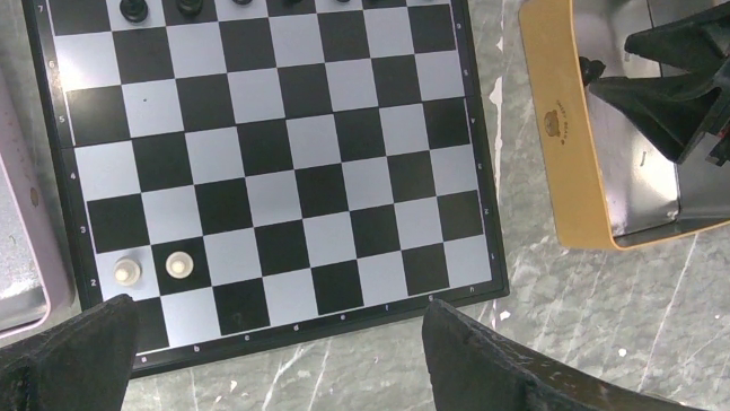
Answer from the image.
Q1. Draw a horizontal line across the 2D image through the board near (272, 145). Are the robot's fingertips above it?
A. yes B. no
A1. B.

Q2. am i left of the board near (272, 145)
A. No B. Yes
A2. A.

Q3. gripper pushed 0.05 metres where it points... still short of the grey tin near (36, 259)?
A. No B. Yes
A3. B.

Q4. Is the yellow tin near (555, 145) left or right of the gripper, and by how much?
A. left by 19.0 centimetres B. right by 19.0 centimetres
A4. B.

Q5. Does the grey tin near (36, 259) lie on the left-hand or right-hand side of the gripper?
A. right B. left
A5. B.

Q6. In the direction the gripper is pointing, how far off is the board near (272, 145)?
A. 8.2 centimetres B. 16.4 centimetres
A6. B.

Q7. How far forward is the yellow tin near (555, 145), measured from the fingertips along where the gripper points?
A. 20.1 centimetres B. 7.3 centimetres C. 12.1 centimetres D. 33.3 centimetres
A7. A.

